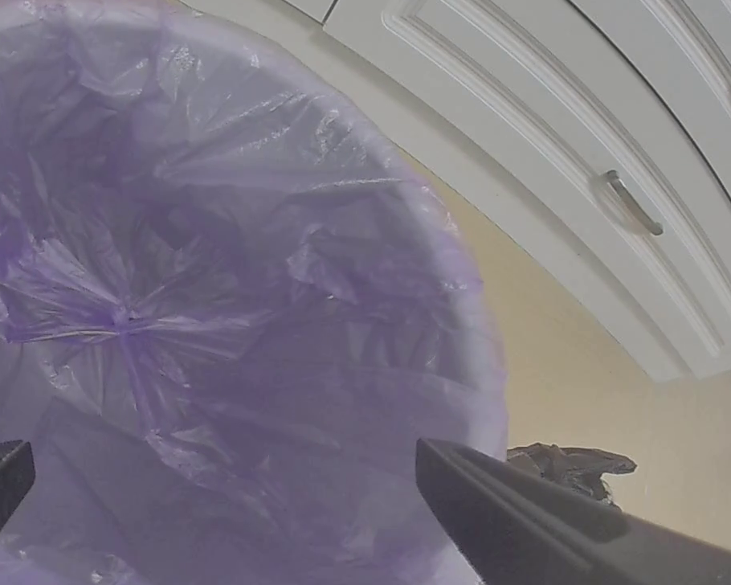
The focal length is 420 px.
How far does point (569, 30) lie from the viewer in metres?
0.345

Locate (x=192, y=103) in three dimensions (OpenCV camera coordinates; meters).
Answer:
(-0.060, -0.070, 0.133)

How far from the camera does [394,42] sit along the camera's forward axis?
40.9 cm

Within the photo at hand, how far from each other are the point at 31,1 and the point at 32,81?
0.094 ft

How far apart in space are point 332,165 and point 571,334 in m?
0.571

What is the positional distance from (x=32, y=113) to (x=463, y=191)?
0.524m

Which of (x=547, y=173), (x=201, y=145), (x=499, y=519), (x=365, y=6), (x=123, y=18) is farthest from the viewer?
(x=547, y=173)

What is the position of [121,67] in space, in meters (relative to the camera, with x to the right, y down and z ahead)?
(-0.081, -0.079, 0.114)

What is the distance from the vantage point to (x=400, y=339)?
0.154 m

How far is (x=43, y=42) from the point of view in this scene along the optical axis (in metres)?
0.092

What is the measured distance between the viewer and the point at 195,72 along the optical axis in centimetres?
12.6

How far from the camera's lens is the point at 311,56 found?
459mm

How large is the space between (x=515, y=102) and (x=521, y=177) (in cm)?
9.6

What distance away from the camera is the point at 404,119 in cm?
49.9

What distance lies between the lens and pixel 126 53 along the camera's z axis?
4.40 inches

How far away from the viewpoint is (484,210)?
576mm

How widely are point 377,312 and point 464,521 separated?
0.086 metres

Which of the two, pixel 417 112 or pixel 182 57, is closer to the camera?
pixel 182 57

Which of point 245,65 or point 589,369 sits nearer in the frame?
point 245,65

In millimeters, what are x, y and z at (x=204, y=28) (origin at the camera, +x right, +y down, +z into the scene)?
(-50, -91, 118)

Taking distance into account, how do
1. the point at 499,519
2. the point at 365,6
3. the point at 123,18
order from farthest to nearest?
the point at 365,6 > the point at 123,18 > the point at 499,519

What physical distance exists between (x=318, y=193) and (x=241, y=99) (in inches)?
1.78

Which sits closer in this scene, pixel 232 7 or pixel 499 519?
pixel 499 519
